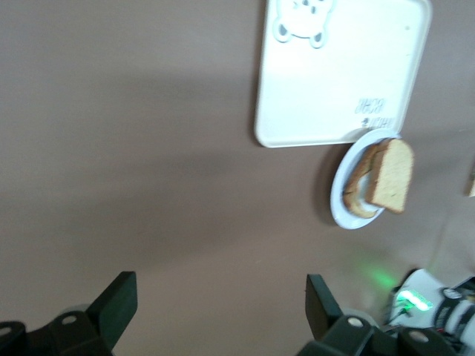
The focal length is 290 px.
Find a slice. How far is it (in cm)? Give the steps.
Position in the image: (393, 161)
Edges: (384, 207), (398, 139)
Apparent span = √((398 - 384)² + (207 - 139)²) = 69 px
True span ≈ 13.7 cm
Depth = focal length × true span / apparent span = 290 × 13.7 / 69 = 57.6 cm
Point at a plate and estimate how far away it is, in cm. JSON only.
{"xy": [345, 219], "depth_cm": 60.0}
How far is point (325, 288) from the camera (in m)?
0.134
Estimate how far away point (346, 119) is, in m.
0.543
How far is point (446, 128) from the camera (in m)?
0.753
